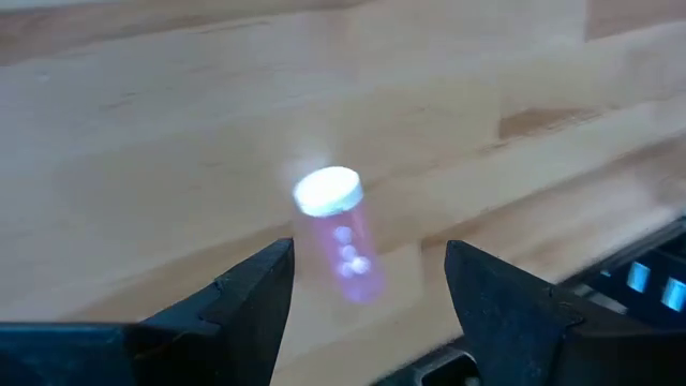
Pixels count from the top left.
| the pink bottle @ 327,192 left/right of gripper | Left |
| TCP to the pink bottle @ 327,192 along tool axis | 0.054m |
